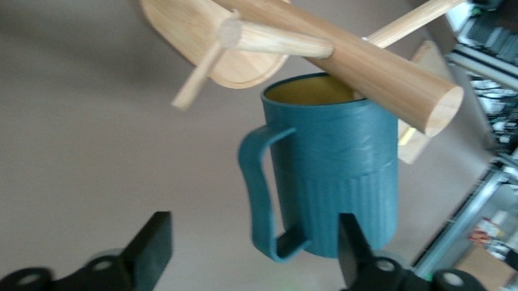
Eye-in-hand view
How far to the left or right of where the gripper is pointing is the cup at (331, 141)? Right 4 centimeters
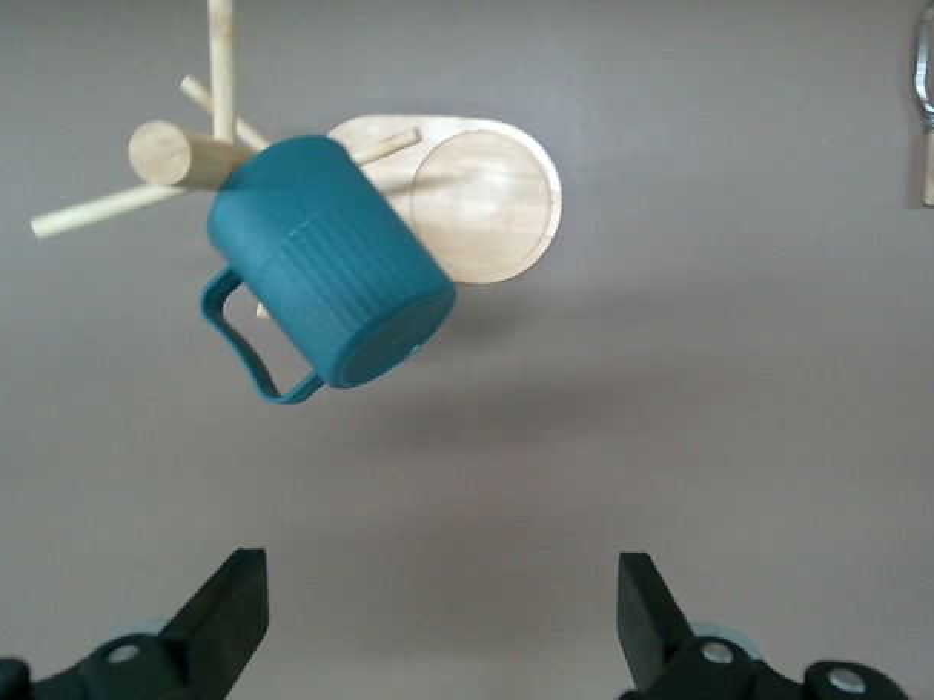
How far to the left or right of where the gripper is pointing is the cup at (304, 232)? Left 7 centimeters
